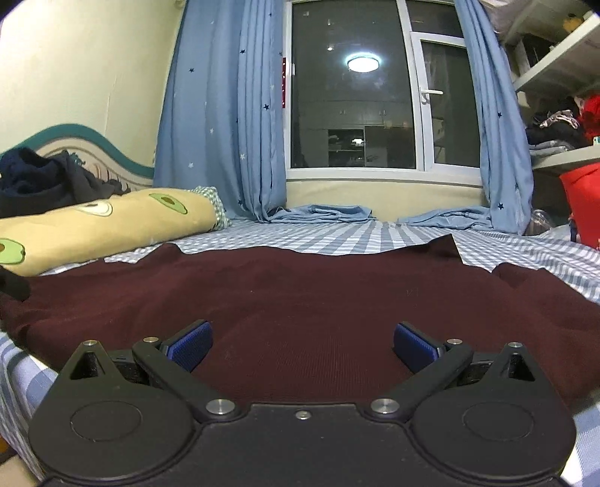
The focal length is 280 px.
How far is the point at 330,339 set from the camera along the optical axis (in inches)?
6.75

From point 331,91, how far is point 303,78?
8.45 inches

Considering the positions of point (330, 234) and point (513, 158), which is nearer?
point (330, 234)

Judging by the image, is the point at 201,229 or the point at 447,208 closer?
the point at 201,229

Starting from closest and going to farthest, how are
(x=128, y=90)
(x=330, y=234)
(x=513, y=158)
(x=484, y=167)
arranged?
(x=330, y=234)
(x=513, y=158)
(x=484, y=167)
(x=128, y=90)

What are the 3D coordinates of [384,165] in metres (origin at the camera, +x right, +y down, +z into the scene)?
(0.469, -0.558, 1.550)

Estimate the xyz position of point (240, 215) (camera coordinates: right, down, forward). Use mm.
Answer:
(-373, -252, 1591)

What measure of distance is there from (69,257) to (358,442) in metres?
0.628

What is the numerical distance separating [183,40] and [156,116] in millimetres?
618

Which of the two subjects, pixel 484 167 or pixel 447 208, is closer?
pixel 484 167

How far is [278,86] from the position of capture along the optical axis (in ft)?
4.536

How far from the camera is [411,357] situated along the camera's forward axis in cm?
11.1

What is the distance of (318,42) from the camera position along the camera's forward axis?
148.4 cm

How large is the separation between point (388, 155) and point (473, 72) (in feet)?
2.478

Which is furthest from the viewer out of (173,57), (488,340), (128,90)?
(173,57)

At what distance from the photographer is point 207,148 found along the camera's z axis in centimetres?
158.1

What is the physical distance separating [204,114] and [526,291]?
1845 millimetres

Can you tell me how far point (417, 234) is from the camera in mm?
908

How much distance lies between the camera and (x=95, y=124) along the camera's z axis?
1.112 m

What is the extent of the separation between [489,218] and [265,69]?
4.656 ft

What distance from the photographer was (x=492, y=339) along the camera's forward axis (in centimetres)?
15.4

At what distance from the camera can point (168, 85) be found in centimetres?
152.7

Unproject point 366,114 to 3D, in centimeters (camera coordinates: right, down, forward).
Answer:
(37.9, -88.3, 152.5)
